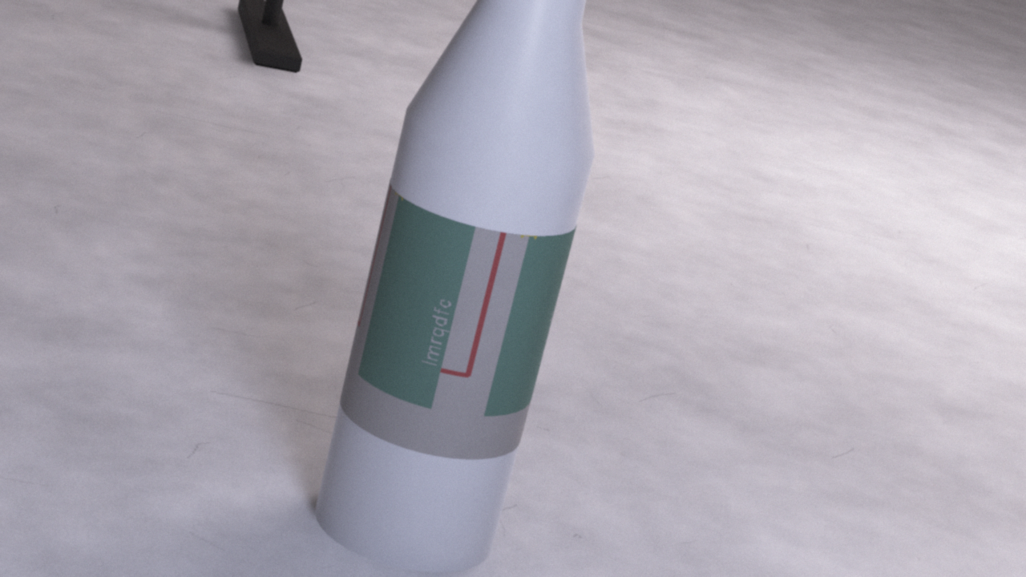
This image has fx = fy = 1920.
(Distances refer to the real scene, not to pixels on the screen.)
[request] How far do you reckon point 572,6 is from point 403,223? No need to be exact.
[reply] About 83 mm.
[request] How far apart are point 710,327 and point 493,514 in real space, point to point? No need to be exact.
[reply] About 326 mm.
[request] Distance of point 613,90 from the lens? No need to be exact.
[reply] About 1417 mm.
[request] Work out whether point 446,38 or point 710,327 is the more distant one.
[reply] Point 446,38.
